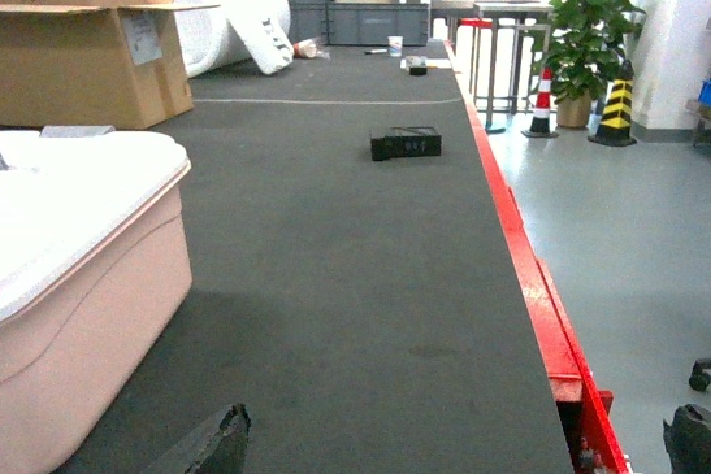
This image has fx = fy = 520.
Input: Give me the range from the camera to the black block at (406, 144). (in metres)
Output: approximately 0.984m
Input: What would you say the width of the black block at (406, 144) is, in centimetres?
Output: approximately 6.3cm
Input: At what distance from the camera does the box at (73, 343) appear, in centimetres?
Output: approximately 33.7cm
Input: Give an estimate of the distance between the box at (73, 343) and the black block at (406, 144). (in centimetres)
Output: approximately 75.6cm
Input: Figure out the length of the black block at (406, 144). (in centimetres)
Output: approximately 13.5cm
